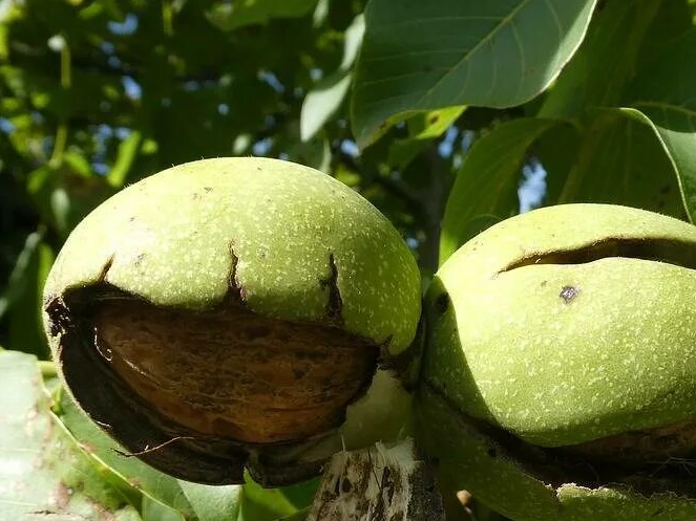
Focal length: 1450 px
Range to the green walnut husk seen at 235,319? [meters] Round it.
0.18 m, roughly.
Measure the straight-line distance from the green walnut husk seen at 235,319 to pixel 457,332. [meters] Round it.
Estimated: 0.03 m.
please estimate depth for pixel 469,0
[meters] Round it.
Around 0.23 m.
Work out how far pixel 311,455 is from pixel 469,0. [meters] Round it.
Estimated: 0.08 m.
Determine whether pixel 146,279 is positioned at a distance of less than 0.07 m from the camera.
No
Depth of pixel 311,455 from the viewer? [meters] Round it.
About 0.20 m from the camera.
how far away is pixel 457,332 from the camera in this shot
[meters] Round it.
About 0.19 m from the camera.
